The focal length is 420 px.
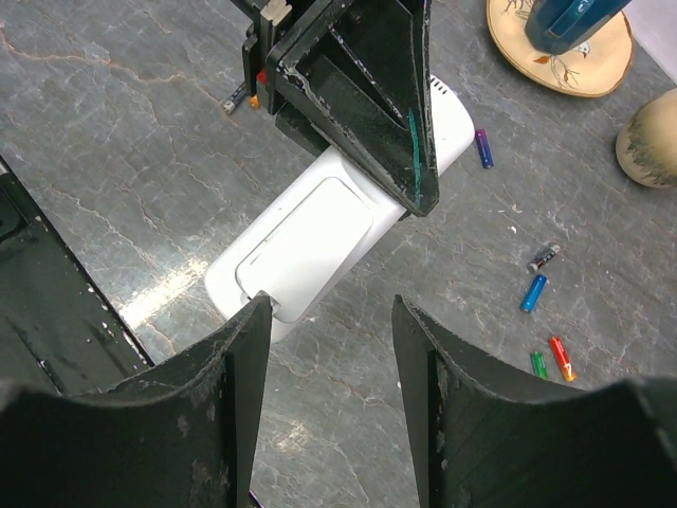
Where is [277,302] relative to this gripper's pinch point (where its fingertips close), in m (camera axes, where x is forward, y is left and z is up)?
(0.019, 0.022, -0.001)

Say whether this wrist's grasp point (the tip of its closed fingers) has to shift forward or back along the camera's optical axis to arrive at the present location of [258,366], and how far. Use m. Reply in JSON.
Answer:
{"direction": "back", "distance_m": 0.028}

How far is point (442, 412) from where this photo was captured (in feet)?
0.27

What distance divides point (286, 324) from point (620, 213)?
46.2 centimetres

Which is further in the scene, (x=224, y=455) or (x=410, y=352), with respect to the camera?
(x=410, y=352)

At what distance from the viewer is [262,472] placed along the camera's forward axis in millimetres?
328

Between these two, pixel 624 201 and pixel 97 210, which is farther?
pixel 624 201

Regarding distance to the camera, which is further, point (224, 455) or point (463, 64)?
point (463, 64)

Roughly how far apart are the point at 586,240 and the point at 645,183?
0.329 ft

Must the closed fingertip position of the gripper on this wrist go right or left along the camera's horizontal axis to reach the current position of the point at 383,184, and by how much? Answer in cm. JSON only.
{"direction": "right", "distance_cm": 2.1}

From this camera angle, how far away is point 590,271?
441 millimetres

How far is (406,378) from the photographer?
120 millimetres

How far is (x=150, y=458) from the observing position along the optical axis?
2.18 inches

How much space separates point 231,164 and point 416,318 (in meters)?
0.31

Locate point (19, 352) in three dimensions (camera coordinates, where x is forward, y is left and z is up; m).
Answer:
(0.312, 0.242, -0.075)

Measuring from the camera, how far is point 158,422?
0.05m

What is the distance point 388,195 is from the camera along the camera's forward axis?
177 millimetres

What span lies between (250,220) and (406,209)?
229mm

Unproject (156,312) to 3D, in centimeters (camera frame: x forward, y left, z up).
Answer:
(34.2, 15.0, -4.8)

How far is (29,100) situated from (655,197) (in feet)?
2.19

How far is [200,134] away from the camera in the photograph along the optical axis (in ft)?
1.28

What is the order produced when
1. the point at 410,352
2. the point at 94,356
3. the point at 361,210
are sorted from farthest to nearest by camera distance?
1. the point at 94,356
2. the point at 361,210
3. the point at 410,352

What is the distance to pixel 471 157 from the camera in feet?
1.46

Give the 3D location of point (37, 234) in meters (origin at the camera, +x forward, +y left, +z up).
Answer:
(0.337, 0.246, 0.017)

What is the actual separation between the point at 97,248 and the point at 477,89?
0.43 m

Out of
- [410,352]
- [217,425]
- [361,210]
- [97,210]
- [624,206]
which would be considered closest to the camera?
[217,425]

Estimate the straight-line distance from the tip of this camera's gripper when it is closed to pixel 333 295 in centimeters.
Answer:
22.8
